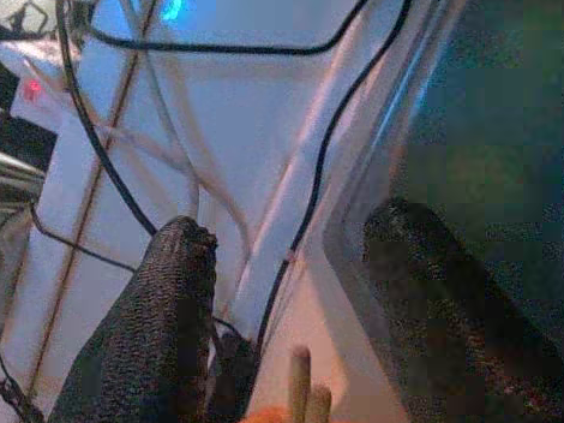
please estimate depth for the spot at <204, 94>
41.5 cm
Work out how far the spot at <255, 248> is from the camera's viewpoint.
47.4 cm
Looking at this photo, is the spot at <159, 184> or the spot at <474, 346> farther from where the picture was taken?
the spot at <159, 184>
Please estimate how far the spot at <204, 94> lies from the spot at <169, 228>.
34.1 cm
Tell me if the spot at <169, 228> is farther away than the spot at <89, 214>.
no
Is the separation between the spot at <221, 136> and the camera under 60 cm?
yes
